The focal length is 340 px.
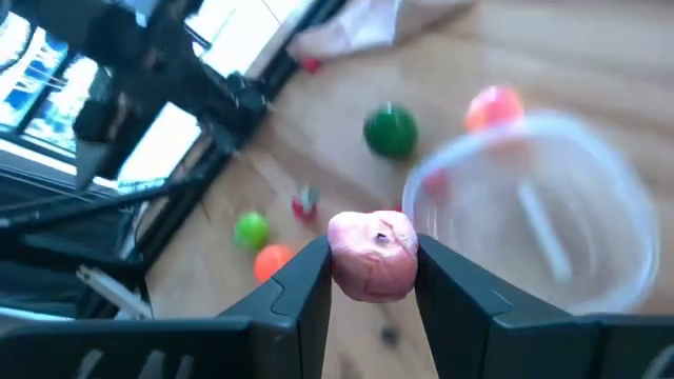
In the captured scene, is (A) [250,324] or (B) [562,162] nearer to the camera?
(A) [250,324]

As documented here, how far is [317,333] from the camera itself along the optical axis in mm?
76

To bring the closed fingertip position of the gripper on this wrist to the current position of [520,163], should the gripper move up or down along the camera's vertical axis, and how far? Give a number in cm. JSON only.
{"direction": "up", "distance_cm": 4.5}

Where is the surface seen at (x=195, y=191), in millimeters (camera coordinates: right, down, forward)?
(-283, 0, 644)

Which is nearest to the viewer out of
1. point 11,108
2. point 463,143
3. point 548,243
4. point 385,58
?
point 548,243

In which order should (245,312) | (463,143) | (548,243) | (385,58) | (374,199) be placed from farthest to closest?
1. (385,58)
2. (374,199)
3. (463,143)
4. (548,243)
5. (245,312)

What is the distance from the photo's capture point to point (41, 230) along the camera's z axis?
51.8cm

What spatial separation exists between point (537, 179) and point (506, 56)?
0.160m

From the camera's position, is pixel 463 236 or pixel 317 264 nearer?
pixel 317 264

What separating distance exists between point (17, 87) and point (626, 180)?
380.3 cm

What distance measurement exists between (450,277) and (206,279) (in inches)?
21.05

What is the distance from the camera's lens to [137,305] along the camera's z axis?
1.952 feet

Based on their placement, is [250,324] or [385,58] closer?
[250,324]

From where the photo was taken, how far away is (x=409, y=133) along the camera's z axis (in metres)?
0.375

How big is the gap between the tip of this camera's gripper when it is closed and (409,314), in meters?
0.252

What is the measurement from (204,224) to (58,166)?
10.283 ft

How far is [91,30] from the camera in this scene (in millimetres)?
323

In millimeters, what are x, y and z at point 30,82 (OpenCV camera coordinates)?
(-2523, -866, 2719)

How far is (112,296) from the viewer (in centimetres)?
58.8

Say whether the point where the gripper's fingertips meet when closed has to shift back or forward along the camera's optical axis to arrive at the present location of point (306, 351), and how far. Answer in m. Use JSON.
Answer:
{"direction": "back", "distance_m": 0.044}

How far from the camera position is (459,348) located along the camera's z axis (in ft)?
0.238

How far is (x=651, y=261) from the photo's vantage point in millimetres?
248

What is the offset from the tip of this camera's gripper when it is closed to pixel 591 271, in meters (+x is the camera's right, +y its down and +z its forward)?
(0.180, 0.044, 0.156)

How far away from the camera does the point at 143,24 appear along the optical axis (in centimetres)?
33.6

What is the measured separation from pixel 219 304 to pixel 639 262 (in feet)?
1.579

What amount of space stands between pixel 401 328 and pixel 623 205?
21.5 centimetres

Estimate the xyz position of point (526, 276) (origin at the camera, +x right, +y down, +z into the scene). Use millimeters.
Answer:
(152, 72, 290)
